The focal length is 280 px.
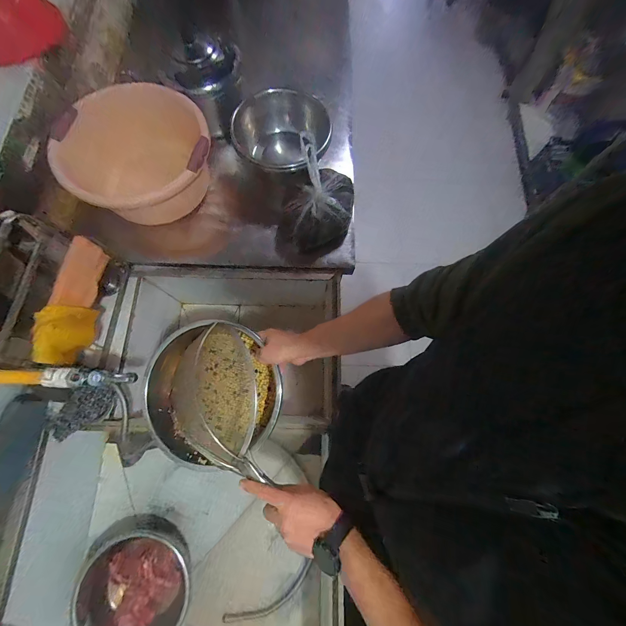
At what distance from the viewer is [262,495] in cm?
43.8

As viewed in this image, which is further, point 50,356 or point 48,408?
point 48,408

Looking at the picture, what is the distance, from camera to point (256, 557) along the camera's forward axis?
0.828 metres

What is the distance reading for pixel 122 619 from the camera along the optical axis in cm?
73.3

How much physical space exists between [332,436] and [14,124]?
1.020 metres

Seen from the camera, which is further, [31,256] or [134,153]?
[134,153]

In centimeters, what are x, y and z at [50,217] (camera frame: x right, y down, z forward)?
(-70.6, -25.5, 75.7)

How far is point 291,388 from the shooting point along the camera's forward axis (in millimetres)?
940

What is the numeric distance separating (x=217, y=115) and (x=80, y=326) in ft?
2.253

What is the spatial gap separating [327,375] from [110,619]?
0.854 m

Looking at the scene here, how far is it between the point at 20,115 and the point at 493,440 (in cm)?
114.8

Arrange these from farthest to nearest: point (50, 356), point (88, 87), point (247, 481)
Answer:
point (88, 87)
point (50, 356)
point (247, 481)

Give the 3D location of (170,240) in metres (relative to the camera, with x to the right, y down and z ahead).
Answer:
(-0.435, -0.220, 0.859)

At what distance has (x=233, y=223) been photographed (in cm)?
81.4

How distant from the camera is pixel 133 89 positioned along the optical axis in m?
0.701

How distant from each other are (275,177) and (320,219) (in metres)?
0.170

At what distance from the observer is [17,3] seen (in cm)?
67.6

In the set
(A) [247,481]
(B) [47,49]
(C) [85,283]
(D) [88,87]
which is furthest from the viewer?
(D) [88,87]

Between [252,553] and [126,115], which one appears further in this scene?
[252,553]

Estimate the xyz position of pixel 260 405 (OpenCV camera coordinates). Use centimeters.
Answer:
(-11.4, 20.2, 61.9)

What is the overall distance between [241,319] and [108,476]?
1.968 ft

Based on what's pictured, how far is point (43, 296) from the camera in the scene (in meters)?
0.622

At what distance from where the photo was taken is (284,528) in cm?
41.9
